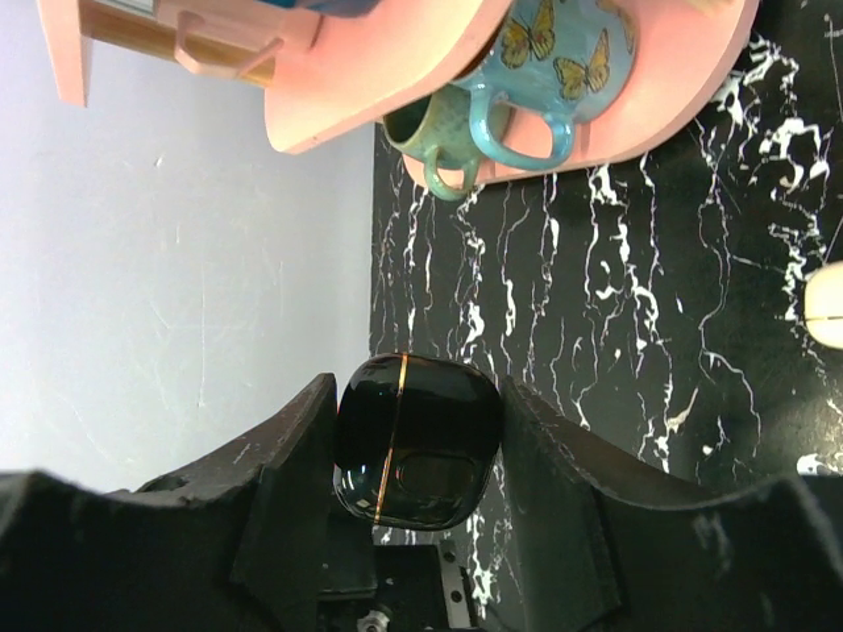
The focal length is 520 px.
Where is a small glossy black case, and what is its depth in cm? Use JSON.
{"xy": [419, 420], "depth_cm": 13.2}
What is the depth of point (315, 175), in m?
0.738
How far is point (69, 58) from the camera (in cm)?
29.4
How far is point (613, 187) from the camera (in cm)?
39.7
